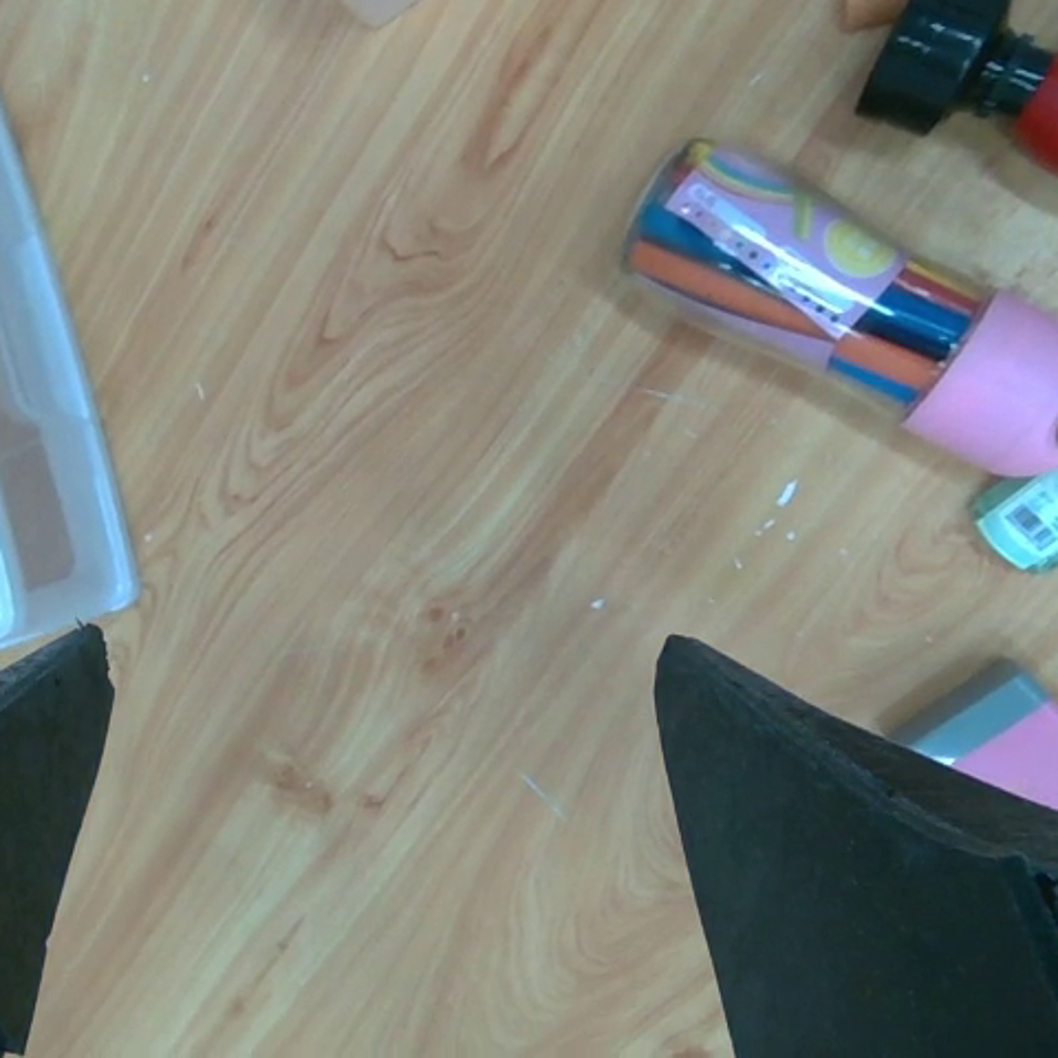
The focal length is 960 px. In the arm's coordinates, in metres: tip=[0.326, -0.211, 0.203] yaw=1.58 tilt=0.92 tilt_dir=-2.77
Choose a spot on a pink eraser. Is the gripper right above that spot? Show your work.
Pink eraser: at (995, 728)
Spot straight below the gripper: (615, 568)
Gap right in the image ≈ 0.110 m
Gap up in the image ≈ -0.038 m
Image right, in the arm's axes = (cos(yaw), sin(yaw)) = (cos(1.58), sin(1.58)) = (-0.009, 1.000)
Image up, in the arm's axes = (-sin(yaw), cos(yaw)) = (-1.000, -0.009)
Move = gap right × image right + gap up × image up = 0.110 × (-0.009, 1.000) + (-0.038) × (-1.000, -0.009) = (0.037, 0.110) m
Target = tip + move = (0.326, -0.211) + (0.037, 0.110) = (0.363, -0.101) m
Length of the move = √(0.037² + 0.110²) = 0.116 m
Lined up (within 0.02 m)? 0.116 ≥ 0.02, so no
